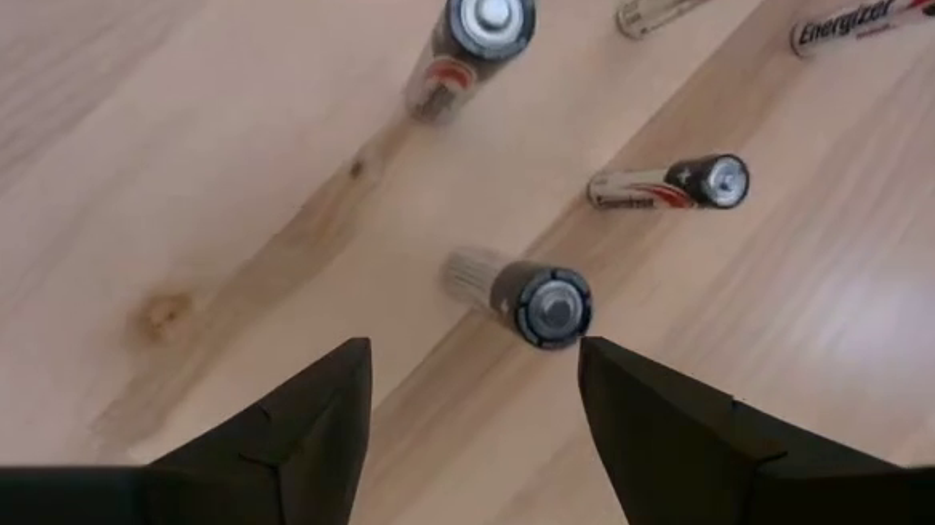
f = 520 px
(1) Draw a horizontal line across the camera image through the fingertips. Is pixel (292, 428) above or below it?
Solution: Below
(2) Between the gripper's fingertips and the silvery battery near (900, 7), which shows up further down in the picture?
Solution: The gripper's fingertips
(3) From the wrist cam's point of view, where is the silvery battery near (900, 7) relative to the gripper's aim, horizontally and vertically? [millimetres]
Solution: Right 96 mm and up 71 mm
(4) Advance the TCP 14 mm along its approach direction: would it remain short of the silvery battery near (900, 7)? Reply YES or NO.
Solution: YES
